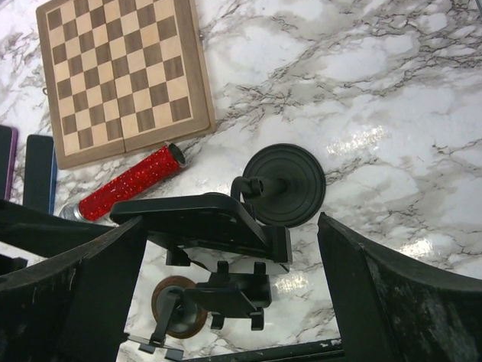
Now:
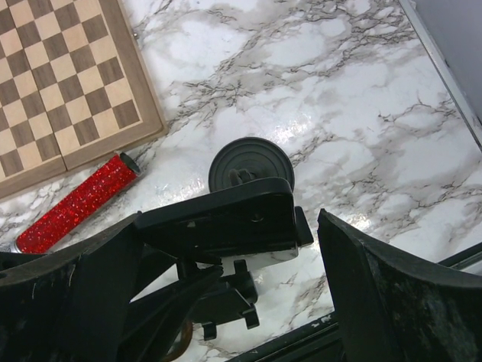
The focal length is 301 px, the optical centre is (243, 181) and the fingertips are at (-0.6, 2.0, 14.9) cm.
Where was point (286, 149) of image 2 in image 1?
[324, 165]
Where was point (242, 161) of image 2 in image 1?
[275, 167]
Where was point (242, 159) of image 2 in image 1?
[275, 164]
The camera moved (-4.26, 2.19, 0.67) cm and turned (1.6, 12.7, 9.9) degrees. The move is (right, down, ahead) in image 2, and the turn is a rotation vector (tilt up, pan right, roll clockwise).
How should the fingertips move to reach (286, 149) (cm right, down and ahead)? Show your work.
Match in image 1: (324, 165)
Lens distortion: small
With the camera's turn undone = (324, 165) rotated by (-1.6, -12.7, -9.9) degrees = (253, 166)
Parallax in x = 253 − 286 = -33 px
Pixels from centre = 253 − 243 = 10 px
Depth = (focal length × move right − pixels from centre × move ahead) / parallax = (301 × (-4.26) − 10 × 0.67) / (-33) = (-1282.26 − 6.7) / (-33) = -1288.96 / (-33) = 39.1 cm
Right of the camera = (x − centre x) × depth / focal length = (286 − 243) × 39.1 / 301 = 5.6 cm
Down from the camera = (y − centre y) × depth / focal length = (149 − 181) × 39.1 / 301 = -4.2 cm
Offset = (right, down, depth) − fingertips = (5.6, -4.2, 39.1) − (-0.6, 2.0, 14.9) = (6.2, -6.2, 24.2) cm
Is that point where the fingertips would close? no
